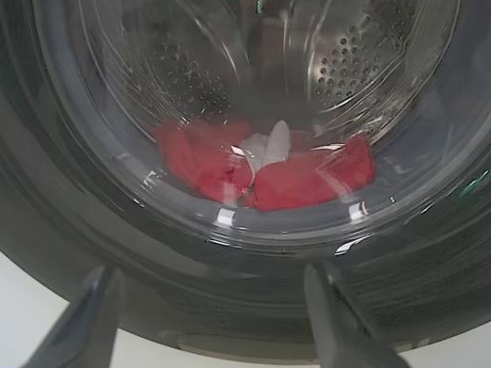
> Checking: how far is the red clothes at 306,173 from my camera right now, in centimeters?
38.6 cm
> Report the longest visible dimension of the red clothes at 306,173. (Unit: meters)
0.105 m
